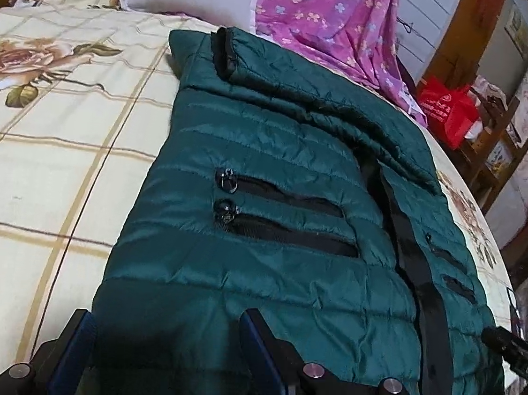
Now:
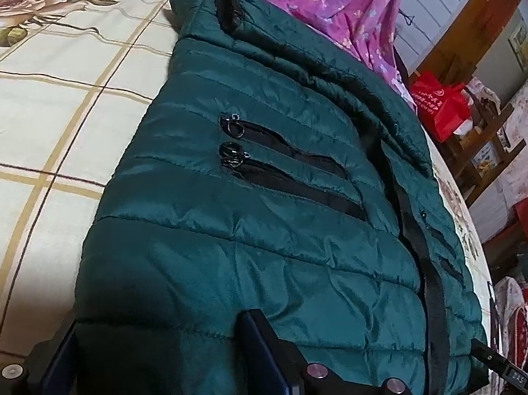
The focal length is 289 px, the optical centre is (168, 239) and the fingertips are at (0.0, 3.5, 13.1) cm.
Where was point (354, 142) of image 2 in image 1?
[352, 175]
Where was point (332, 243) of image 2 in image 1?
[318, 287]
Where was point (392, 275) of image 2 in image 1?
[382, 309]
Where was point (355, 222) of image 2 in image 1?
[345, 262]
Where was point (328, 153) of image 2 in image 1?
[323, 193]
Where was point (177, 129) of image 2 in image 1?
[173, 192]
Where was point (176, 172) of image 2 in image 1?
[171, 234]
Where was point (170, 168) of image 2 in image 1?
[165, 231]
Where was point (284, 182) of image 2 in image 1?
[275, 231]
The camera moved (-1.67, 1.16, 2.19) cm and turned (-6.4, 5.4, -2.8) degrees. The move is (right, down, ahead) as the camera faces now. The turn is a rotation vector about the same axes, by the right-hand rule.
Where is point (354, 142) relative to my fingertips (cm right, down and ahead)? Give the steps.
In image 1: (352, 175)
Lens distortion: too large to triangulate
Estimated depth ≈ 22.9 cm
Right of the camera ≈ 18.4 cm
Down from the camera ≈ -9.7 cm
From the fingertips = (right, down, depth) - fingertips = (18.4, -9.7, 22.9) - (0.0, 3.5, 13.1) = (18.4, -13.2, 9.8) cm
Would the fingertips close on that exact spot? no
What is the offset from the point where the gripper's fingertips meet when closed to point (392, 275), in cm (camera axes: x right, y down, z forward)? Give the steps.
In image 1: (382, 309)
Lens distortion: too large to triangulate
Estimated depth ≈ 13.6 cm
Right of the camera ≈ 13.7 cm
Down from the camera ≈ 2.2 cm
From the fingertips = (right, down, depth) - fingertips = (13.7, 2.2, 13.6) - (0.0, 3.5, 13.1) = (13.7, -1.3, 0.5) cm
Would the fingertips close on that exact spot? no
